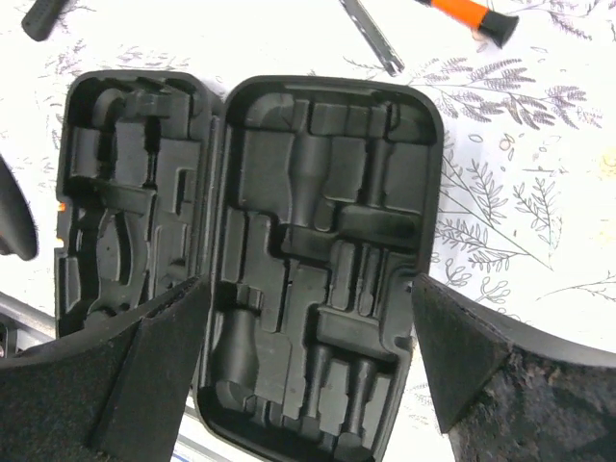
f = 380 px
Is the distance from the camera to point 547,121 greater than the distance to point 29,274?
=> No.
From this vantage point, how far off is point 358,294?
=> Roughly 9.1 inches.
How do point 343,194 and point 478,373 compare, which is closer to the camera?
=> Point 478,373.
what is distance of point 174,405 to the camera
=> Roughly 4.5 inches.
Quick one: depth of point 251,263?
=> Roughly 10.1 inches.
